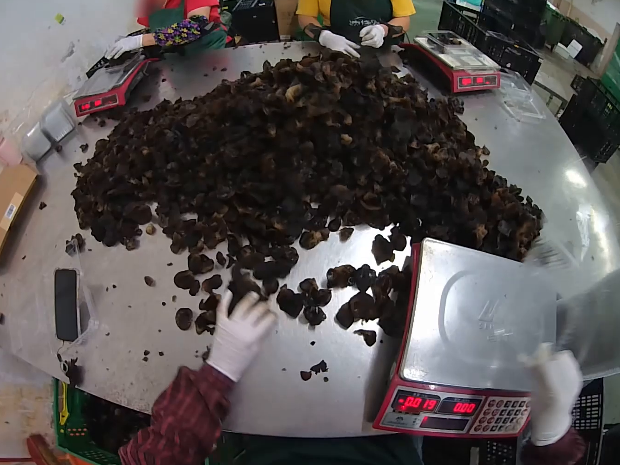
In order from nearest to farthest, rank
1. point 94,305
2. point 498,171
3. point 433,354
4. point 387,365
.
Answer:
point 433,354 → point 387,365 → point 94,305 → point 498,171

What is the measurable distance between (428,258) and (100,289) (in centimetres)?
66.3

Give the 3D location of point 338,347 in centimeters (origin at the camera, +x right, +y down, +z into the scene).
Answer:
(5.1, 19.6, 45.6)

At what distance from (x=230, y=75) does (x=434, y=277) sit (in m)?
0.994

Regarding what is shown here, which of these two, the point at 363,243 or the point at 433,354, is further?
the point at 363,243

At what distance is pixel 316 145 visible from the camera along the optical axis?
0.557 meters

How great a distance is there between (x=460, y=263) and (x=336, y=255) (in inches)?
9.12

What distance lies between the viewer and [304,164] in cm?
58.3

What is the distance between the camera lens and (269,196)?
0.557m

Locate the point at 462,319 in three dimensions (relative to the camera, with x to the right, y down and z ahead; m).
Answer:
(0.227, 0.127, 0.362)

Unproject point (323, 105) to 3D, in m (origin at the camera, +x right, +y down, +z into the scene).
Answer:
(0.027, -0.239, 0.497)

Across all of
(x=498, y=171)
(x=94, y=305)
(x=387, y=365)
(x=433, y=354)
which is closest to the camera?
(x=433, y=354)

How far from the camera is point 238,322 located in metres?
0.425

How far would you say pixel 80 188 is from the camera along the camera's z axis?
651mm

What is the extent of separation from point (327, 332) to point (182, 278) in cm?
29.3

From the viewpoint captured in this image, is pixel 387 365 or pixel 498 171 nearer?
pixel 387 365

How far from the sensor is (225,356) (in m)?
0.396

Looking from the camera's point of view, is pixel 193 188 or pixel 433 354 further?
pixel 193 188

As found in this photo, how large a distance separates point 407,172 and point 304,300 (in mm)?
317

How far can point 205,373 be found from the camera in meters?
0.374

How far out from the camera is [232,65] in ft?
3.086

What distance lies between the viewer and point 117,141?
0.633 meters

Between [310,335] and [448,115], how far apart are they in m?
0.693
